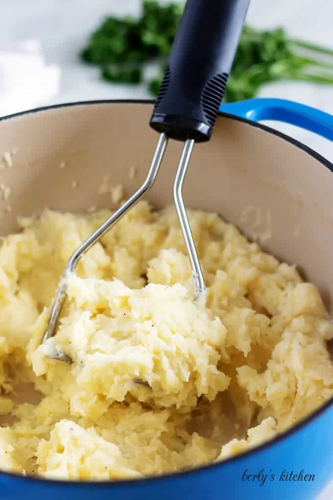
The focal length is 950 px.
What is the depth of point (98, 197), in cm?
56.4
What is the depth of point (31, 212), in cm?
55.7
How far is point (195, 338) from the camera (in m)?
0.470
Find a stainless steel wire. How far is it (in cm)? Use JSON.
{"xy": [116, 217], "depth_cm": 49.8}
